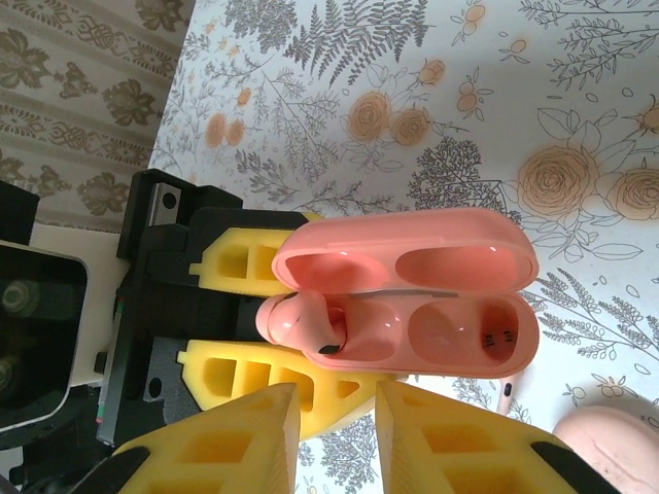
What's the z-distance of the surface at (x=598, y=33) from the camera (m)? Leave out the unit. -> 0.22
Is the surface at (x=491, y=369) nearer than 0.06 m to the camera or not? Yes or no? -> No.
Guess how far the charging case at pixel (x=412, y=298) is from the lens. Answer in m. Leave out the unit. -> 0.10
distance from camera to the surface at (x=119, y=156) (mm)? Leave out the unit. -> 601
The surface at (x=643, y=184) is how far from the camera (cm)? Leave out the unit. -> 20
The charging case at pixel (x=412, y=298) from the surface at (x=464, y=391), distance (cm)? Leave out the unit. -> 17
